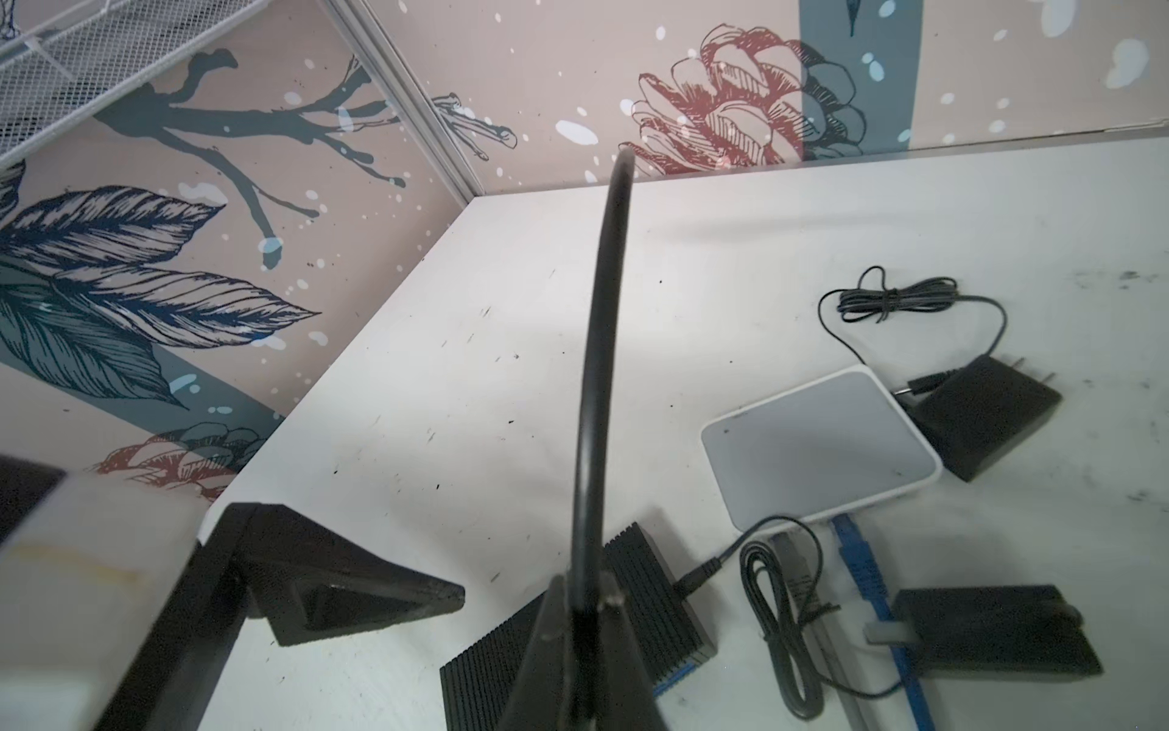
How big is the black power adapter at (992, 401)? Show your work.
Real span ≈ 5.3 cm
Edge pixels: (934, 447), (1026, 376)
Span in pixels = sqrt((1026 - 934)^2 + (447 - 376)^2) = 116 px
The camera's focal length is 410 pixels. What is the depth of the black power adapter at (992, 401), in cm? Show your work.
Distance = focal length * real span / span in pixels = 410 * 5.3 / 116 = 18.7 cm
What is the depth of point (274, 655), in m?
0.327
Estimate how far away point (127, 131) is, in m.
0.447
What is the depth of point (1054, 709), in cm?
15.4
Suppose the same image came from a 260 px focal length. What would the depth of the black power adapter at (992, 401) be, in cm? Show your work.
Distance = focal length * real span / span in pixels = 260 * 5.3 / 116 = 11.9 cm
